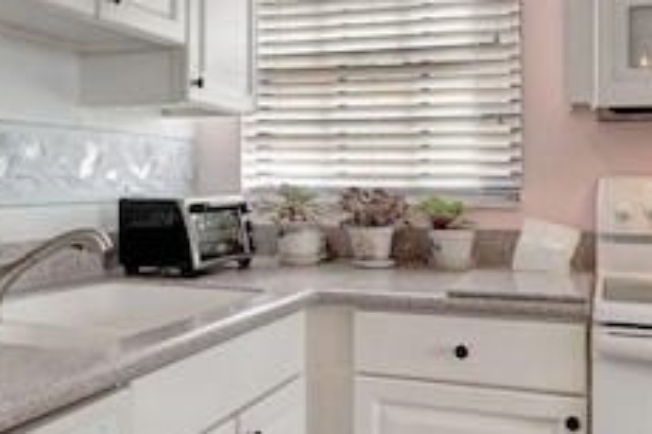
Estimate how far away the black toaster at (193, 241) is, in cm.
207.4
